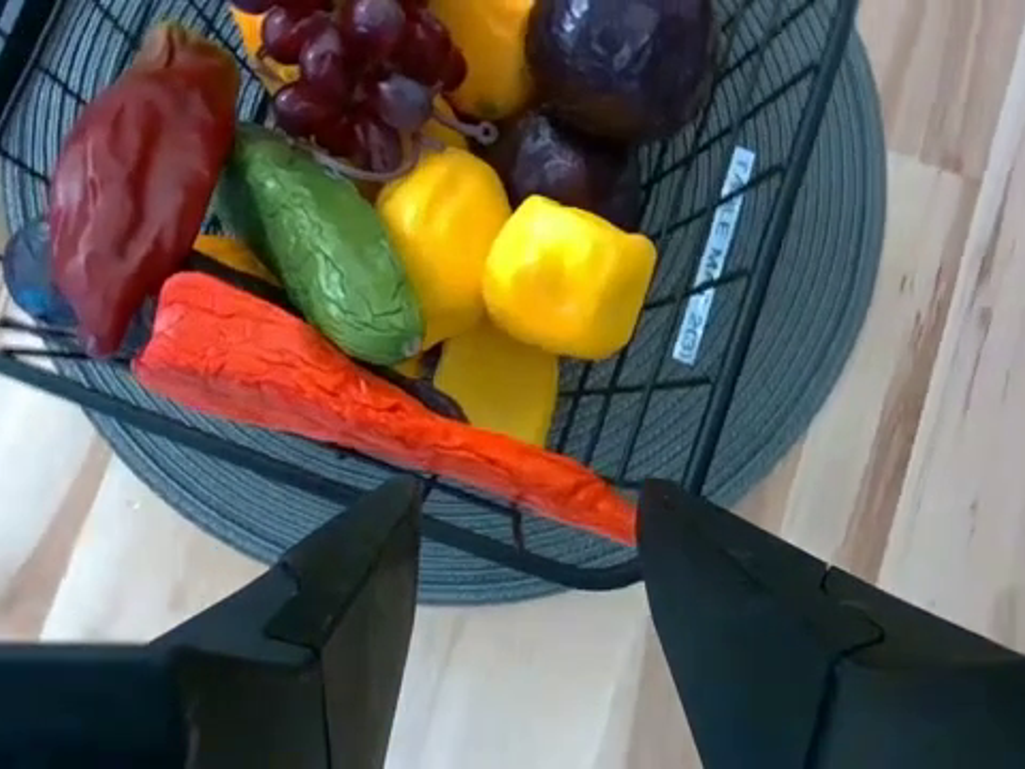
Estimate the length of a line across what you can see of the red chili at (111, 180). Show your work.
Physical span: about 4.0 cm
Edges: (59, 159), (204, 217)
Span in pixels = sqrt((204 - 59)^2 + (217 - 159)^2) = 156 px
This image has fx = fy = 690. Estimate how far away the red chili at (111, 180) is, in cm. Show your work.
Distance from the camera = focal length * physical span / span in pixels = 690 * 4.0 / 156 = 17.7 cm
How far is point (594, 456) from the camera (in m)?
0.280
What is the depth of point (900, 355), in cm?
28.9
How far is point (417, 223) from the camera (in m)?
0.211
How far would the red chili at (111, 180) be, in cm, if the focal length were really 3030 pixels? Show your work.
Distance from the camera = focal length * physical span / span in pixels = 3030 * 4.0 / 156 = 77.7 cm
